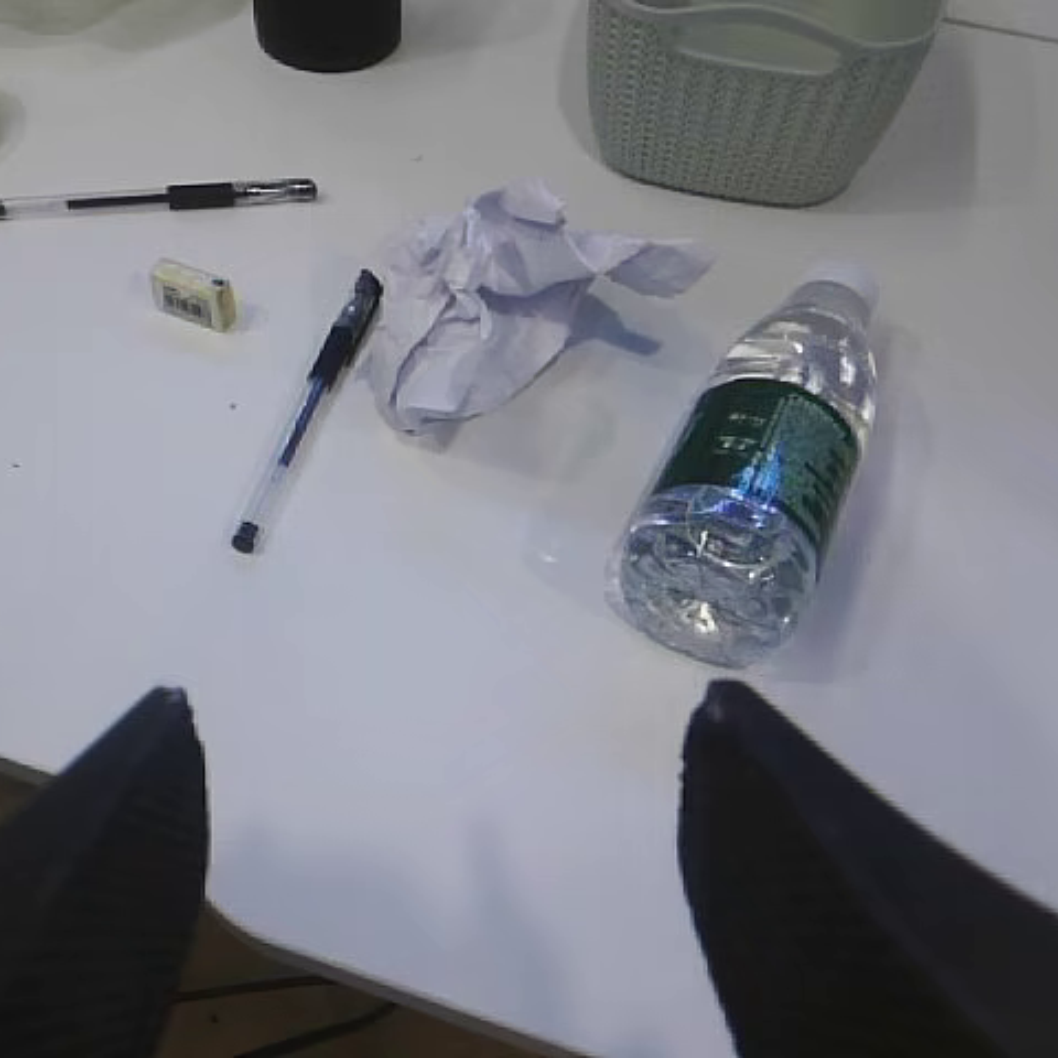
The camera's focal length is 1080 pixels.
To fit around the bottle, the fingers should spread 5.8 cm.
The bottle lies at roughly 34.3 cm from the camera.
